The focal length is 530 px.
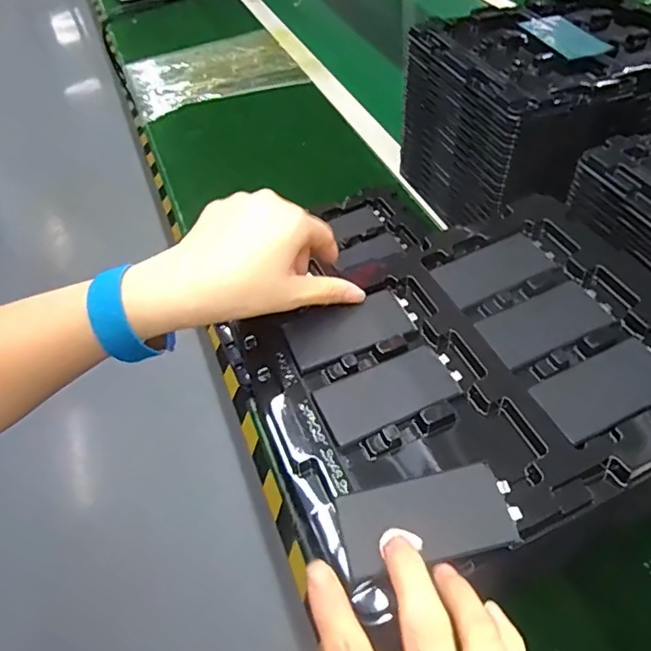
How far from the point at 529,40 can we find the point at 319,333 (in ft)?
1.402

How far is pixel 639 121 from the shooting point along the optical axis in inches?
20.76

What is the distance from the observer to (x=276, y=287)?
327 millimetres

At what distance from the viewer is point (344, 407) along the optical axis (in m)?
0.327

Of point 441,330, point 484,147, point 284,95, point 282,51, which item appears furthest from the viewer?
point 282,51

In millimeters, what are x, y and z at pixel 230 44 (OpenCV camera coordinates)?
(-181, -549, 1054)

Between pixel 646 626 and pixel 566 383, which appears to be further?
pixel 646 626

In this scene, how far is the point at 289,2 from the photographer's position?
3.857 feet

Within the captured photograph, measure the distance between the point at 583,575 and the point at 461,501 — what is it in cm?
19.6

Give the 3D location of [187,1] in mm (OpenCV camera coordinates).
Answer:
(-294, -702, 1173)

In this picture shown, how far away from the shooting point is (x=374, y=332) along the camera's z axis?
1.191ft

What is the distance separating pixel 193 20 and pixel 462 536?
48.18 inches

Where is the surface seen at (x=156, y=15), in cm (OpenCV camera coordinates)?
(-36.0, -66.8, 117.1)

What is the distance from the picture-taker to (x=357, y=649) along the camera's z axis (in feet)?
0.686

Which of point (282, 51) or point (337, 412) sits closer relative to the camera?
point (337, 412)

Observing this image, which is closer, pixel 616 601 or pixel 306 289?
pixel 306 289

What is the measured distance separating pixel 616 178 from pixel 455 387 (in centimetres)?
22.3

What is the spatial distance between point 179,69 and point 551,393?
3.080 feet

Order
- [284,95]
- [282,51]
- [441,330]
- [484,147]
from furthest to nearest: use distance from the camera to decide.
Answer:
[282,51] → [284,95] → [484,147] → [441,330]

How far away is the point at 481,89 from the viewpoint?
507mm

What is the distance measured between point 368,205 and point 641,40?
1.118ft

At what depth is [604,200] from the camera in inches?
16.30

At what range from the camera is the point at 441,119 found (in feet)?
1.939
